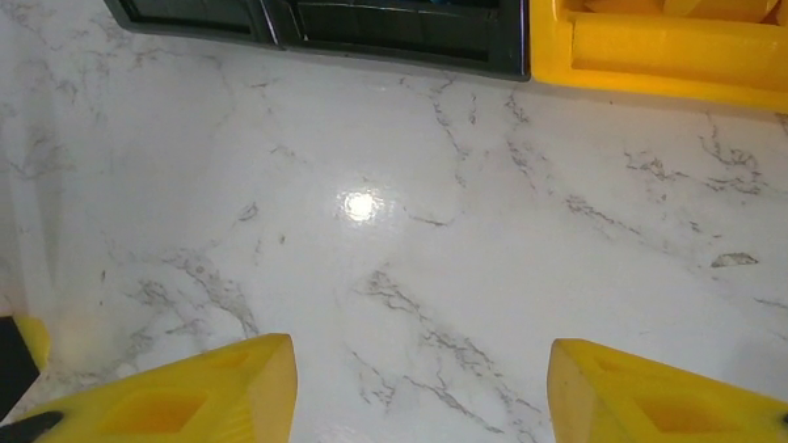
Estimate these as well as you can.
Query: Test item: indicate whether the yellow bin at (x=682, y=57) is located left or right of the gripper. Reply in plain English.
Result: For alignment with the yellow bin at (x=682, y=57), the direction of travel is right.
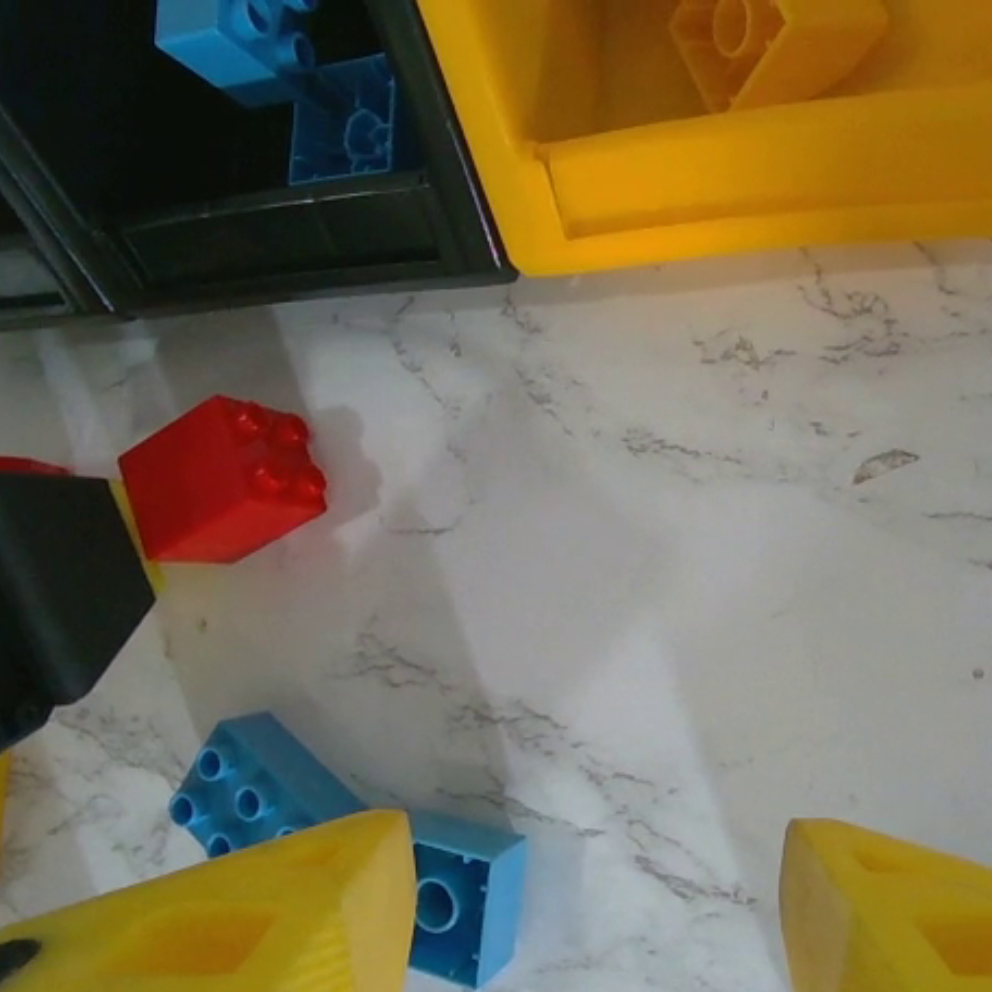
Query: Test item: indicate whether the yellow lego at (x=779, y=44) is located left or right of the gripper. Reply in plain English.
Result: For alignment with the yellow lego at (x=779, y=44), the direction of travel is right.
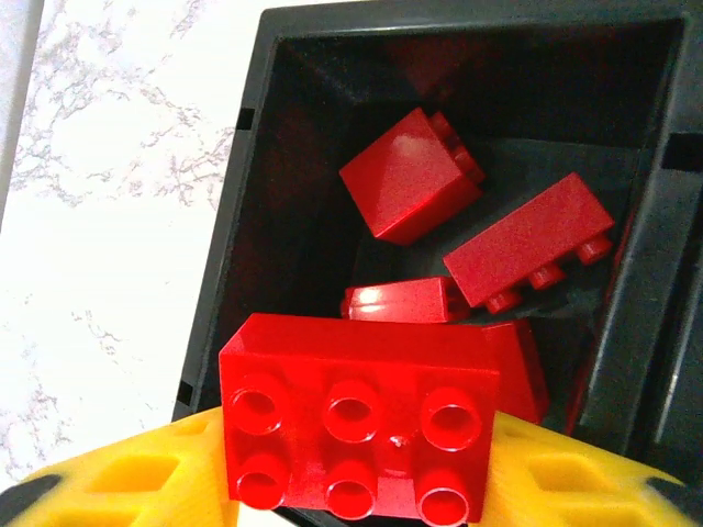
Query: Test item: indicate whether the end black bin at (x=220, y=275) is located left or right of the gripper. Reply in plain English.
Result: For alignment with the end black bin at (x=220, y=275), the direction of travel is left.
